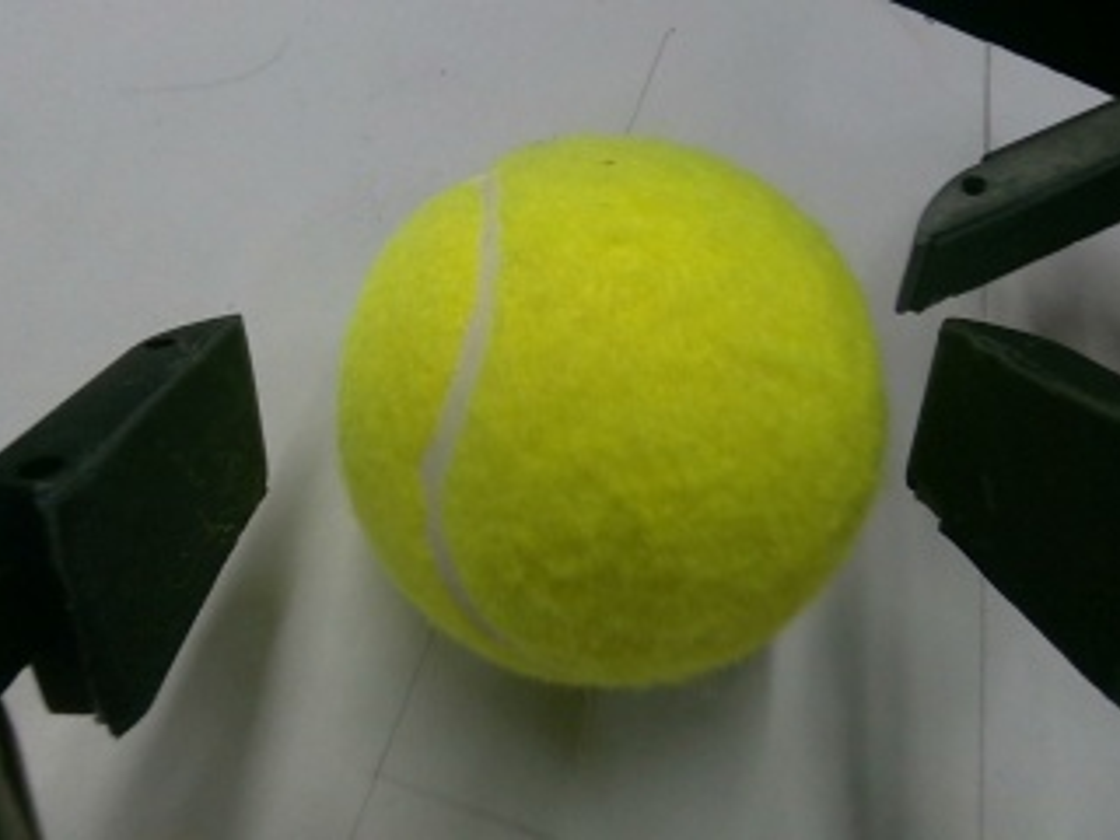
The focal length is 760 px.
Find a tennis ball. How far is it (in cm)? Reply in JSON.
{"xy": [614, 390], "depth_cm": 6.7}
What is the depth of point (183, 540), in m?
0.076
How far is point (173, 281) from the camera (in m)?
0.128
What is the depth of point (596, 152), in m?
0.079
